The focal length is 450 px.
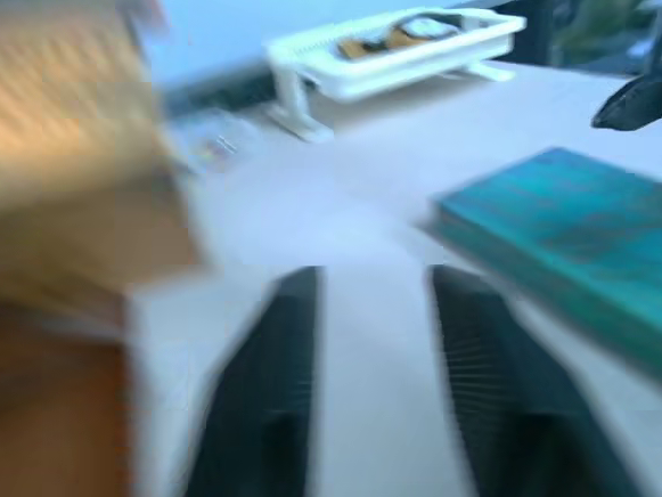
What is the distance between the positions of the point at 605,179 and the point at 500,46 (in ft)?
1.18

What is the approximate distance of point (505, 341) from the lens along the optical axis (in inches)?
2.73

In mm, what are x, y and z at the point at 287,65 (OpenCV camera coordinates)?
(-63, -267, 655)

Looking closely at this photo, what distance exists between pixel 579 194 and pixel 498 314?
1.155 feet

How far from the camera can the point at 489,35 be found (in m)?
0.63

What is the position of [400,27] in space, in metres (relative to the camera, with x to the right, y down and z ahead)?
(0.113, -0.358, 0.726)

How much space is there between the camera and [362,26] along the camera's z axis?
75.3 centimetres

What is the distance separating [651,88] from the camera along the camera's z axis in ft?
0.89

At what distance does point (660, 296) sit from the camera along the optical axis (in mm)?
263

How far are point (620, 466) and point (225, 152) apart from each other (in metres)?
0.58

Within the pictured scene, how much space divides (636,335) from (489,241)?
0.403 ft

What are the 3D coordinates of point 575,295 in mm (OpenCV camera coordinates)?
(159, 31, 290)

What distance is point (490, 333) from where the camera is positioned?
71 millimetres

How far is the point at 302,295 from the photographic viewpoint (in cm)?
8.4

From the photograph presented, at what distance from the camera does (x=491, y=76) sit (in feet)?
2.44

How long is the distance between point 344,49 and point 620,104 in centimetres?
52.1

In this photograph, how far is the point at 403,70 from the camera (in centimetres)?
59.4
